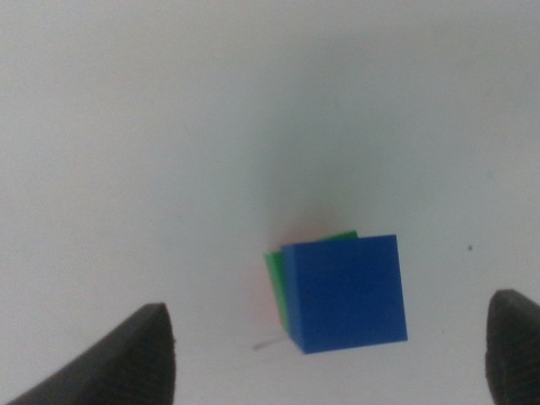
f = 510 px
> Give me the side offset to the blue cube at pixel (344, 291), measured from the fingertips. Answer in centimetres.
It's 0.7cm right.
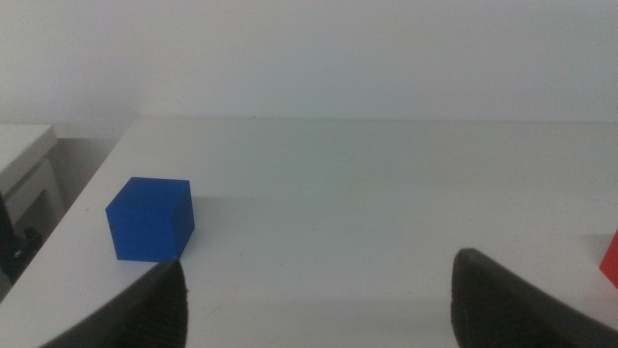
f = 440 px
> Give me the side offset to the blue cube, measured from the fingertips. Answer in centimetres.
It's 12.9cm left.
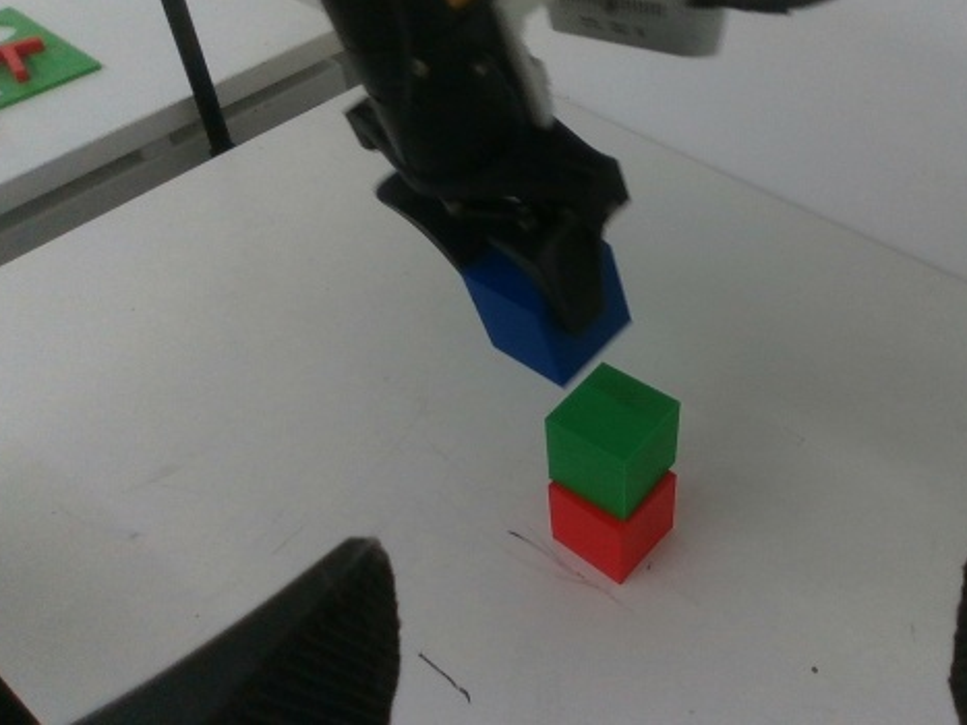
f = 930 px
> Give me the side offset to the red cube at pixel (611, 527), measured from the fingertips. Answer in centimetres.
It's 1.6cm left.
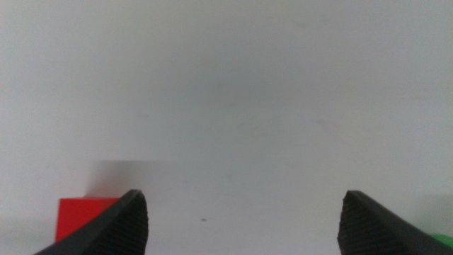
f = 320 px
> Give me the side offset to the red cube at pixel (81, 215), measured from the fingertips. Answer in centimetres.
It's 16.2cm left.
